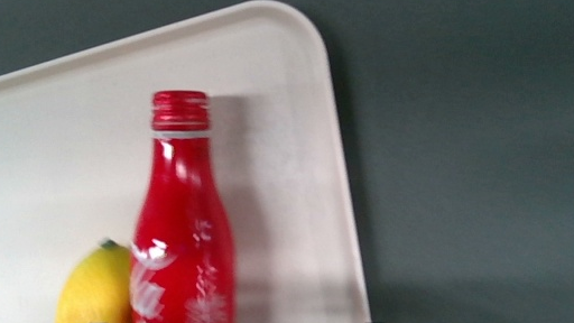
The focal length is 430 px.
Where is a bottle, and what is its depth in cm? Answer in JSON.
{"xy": [183, 284], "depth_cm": 19.0}
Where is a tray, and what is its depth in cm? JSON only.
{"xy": [8, 160], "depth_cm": 28.4}
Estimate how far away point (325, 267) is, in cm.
23.4
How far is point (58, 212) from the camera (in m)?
0.276
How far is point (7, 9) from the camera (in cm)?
27.4
